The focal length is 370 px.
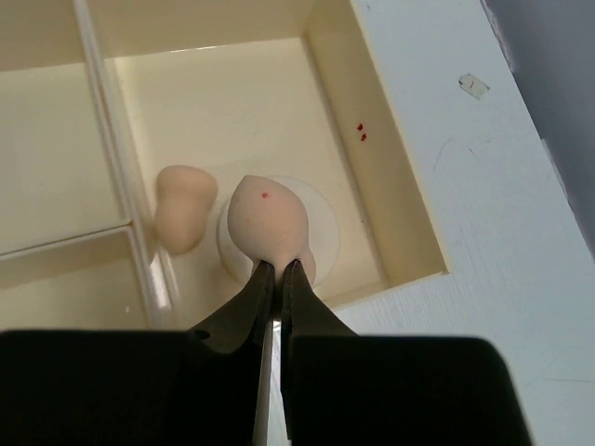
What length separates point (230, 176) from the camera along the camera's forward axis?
0.271m

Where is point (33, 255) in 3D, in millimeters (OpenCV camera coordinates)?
(-128, 13, 174)

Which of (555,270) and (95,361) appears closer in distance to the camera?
(95,361)

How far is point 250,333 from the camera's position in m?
0.077

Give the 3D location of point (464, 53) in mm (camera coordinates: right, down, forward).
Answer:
(164, -172, 355)

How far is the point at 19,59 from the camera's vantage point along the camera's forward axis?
246mm

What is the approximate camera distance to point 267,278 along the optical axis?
0.396 ft

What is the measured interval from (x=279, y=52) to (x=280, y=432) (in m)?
0.296

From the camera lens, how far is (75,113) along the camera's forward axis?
0.255 meters

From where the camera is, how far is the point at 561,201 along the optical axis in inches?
13.49

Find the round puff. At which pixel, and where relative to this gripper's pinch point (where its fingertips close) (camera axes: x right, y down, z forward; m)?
(322, 238), offset (0.024, -0.009, 0.114)

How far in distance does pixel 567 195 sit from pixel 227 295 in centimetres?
33.3

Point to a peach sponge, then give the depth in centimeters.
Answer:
(268, 221), 13.7 centimeters

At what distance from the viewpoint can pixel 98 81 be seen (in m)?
0.195

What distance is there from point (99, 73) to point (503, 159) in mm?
332

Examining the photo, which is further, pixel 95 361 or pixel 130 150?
pixel 130 150

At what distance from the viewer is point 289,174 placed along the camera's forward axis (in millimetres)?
282

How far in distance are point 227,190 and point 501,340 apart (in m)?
0.252

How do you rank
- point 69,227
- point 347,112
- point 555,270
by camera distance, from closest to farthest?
point 69,227 → point 347,112 → point 555,270

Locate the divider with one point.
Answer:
[105,139]
